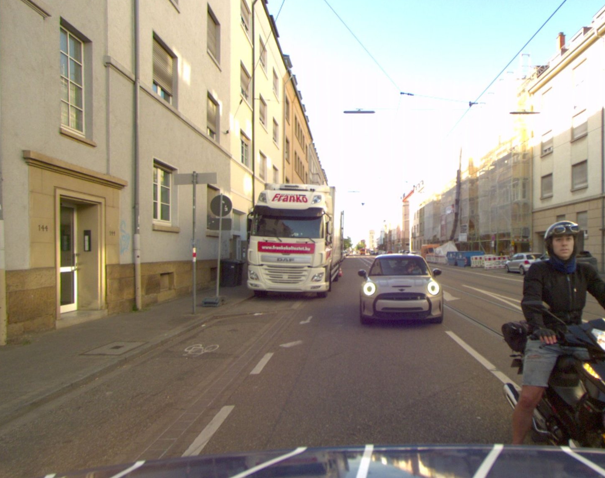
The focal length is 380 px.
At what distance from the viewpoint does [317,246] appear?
11566mm

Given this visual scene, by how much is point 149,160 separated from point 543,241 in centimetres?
2879

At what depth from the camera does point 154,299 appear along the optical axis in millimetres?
10871

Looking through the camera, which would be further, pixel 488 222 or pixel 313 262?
pixel 488 222

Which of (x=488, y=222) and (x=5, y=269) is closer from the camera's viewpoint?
(x=5, y=269)

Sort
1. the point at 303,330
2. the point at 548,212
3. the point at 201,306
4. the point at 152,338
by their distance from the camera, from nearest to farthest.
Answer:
the point at 152,338
the point at 303,330
the point at 201,306
the point at 548,212

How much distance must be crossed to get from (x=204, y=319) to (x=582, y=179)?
2473 cm

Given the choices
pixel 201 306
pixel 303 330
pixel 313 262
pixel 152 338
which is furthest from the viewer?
pixel 313 262

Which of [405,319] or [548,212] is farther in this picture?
[548,212]

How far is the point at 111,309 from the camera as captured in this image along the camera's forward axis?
29.9ft

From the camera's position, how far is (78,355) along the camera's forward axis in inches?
252

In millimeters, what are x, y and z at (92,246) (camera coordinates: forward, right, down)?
(8718, -4118, 175)

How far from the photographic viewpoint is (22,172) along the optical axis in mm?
7002

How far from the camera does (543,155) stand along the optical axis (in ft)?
87.3

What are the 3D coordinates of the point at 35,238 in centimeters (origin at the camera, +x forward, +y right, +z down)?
(723, -427, 2)

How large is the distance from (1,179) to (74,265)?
8.22 ft

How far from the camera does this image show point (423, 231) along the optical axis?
3007 inches

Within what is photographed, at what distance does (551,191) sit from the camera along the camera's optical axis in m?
25.9

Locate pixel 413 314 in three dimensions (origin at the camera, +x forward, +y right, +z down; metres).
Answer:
(6.81, 2.12, 1.41)

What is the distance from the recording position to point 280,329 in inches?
330

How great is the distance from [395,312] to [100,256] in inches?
244

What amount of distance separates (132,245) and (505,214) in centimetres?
2890

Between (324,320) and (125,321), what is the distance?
433 centimetres
